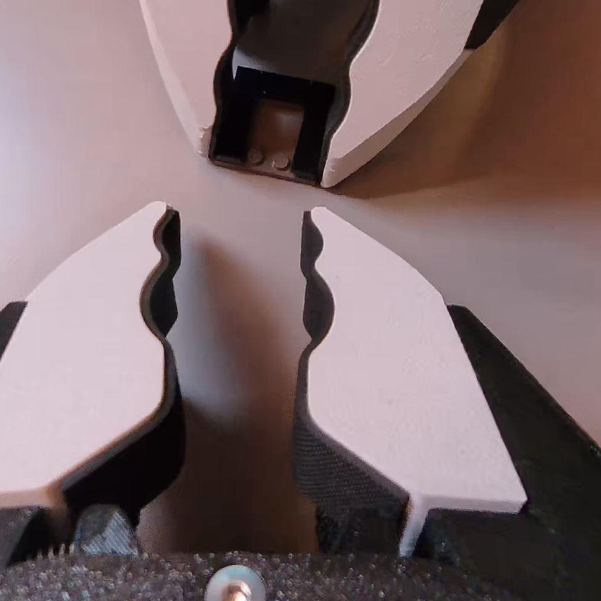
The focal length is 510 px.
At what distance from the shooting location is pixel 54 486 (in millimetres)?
62

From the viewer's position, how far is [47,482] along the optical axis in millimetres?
62

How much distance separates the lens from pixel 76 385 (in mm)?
74

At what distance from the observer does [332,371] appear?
3.22 inches

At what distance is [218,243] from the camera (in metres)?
0.153

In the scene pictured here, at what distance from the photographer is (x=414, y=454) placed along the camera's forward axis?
7.2 centimetres

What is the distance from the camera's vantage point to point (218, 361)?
0.488ft

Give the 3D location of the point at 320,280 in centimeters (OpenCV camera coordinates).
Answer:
(0.3, -0.4, 10.1)

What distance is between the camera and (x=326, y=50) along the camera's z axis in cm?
16.5

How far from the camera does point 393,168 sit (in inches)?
6.46

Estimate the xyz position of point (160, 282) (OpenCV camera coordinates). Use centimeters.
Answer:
(-2.8, -0.4, 9.8)
